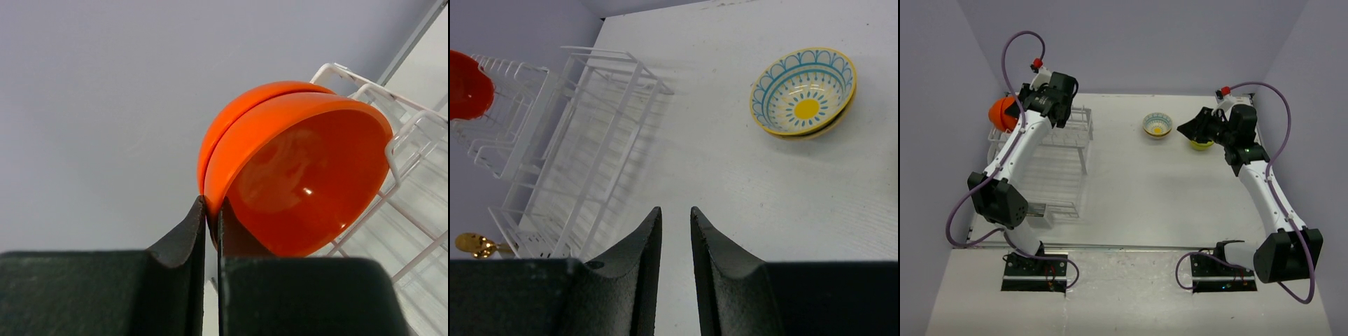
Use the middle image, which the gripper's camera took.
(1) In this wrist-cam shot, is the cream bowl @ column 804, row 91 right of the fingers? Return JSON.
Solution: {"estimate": true}
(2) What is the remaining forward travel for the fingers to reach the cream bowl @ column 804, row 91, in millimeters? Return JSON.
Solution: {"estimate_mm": 245}
